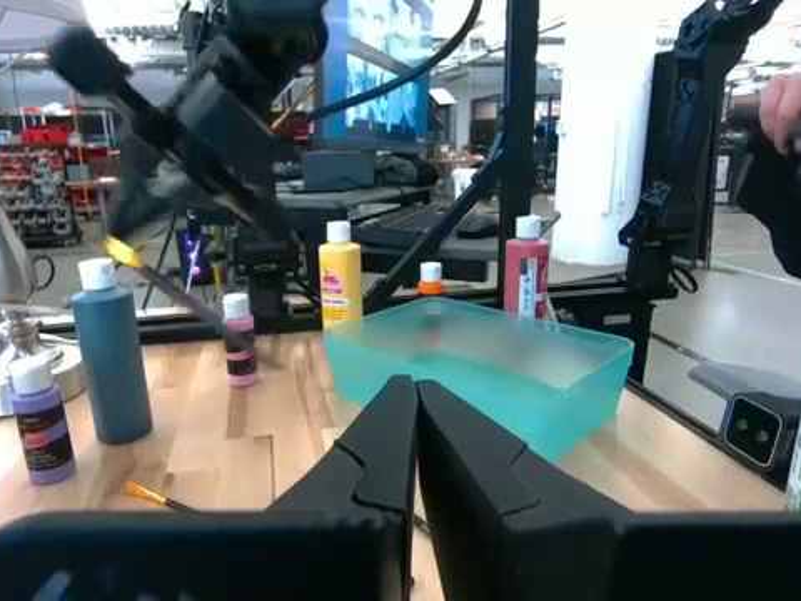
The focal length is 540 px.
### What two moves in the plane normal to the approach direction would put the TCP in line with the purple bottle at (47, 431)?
left by 26.6cm, then down by 18.7cm

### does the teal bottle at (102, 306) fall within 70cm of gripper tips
yes

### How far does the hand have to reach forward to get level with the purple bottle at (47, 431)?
27.3cm

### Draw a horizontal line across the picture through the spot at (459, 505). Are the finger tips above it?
yes

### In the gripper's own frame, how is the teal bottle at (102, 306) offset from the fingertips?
left by 23.4cm, then down by 10.1cm, then forward by 33.1cm

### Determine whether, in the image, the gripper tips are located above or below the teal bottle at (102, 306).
below

